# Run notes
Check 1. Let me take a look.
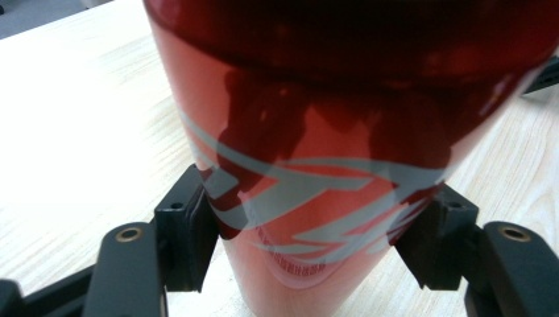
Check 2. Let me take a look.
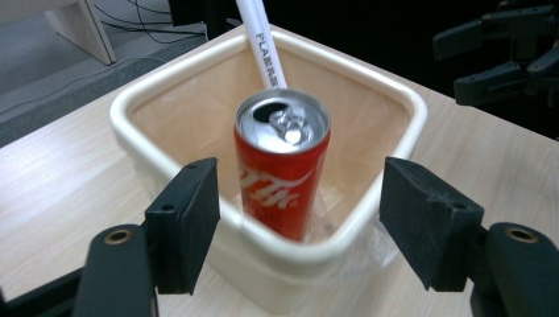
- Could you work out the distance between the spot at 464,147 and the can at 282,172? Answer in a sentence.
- Measured in 3D, the distance from the spot at 464,147 to the can at 282,172 is 33.2 cm.
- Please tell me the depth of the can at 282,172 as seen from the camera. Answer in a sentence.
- The picture puts the can at 282,172 at a depth of 15.5 cm.
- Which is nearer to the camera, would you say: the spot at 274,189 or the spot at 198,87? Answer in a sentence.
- In the comparison between the spot at 274,189 and the spot at 198,87, the closer to the camera is the spot at 274,189.
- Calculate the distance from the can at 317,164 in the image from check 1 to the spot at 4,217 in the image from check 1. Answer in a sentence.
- The direct distance between the can at 317,164 in the image from check 1 and the spot at 4,217 in the image from check 1 works out to 24.6 cm.
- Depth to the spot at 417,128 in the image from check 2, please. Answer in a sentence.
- Measured from the camera, the spot at 417,128 in the image from check 2 is 17.7 cm away.
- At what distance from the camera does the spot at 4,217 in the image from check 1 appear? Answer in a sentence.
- Relative to the camera, the spot at 4,217 in the image from check 1 sits at a depth of 19.4 cm.
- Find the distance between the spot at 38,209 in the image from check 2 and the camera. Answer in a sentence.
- The picture puts the spot at 38,209 in the image from check 2 at a depth of 28.4 cm.
